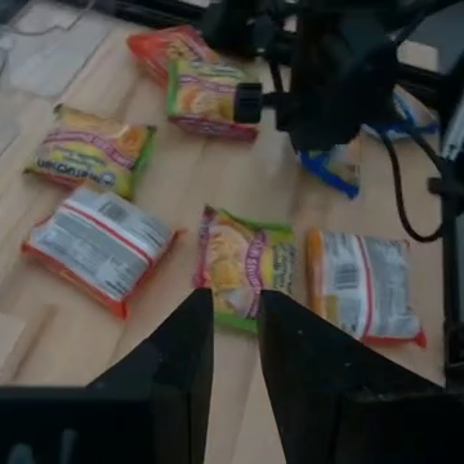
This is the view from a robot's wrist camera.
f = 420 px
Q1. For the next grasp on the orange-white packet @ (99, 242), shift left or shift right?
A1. Left

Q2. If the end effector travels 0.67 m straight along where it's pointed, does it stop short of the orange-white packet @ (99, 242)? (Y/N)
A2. N

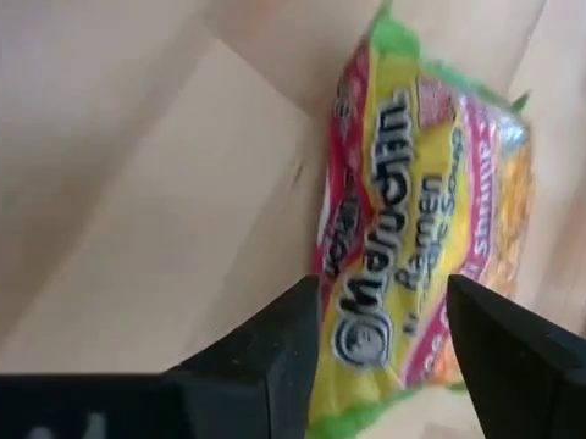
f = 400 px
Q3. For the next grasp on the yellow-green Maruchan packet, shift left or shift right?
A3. Right

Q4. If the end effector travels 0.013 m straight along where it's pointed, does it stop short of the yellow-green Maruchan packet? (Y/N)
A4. Y

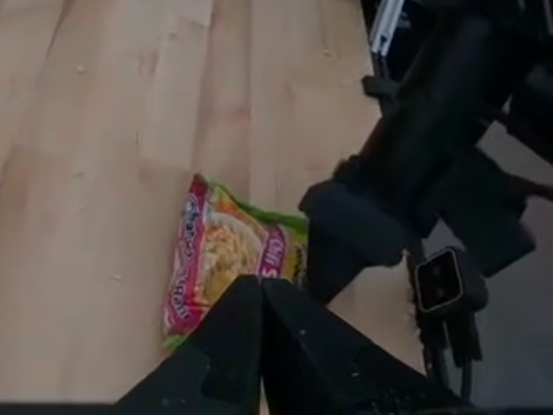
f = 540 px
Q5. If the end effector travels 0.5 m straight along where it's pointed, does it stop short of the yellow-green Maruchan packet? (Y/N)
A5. N

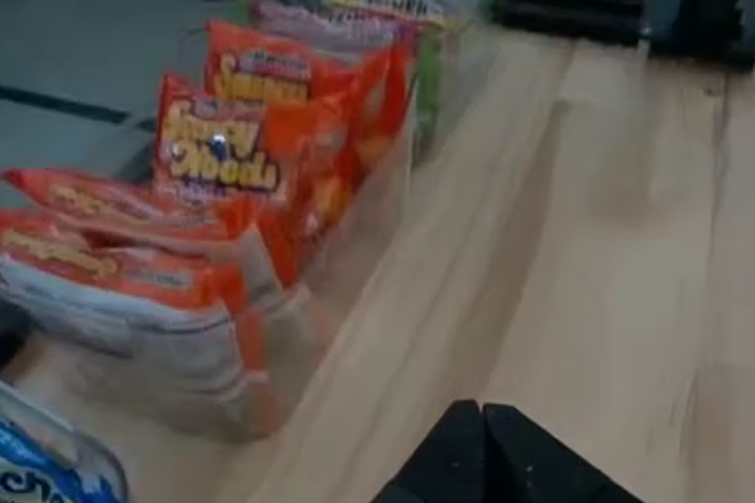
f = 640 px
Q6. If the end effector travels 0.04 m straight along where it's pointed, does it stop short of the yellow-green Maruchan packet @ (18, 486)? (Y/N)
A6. Y

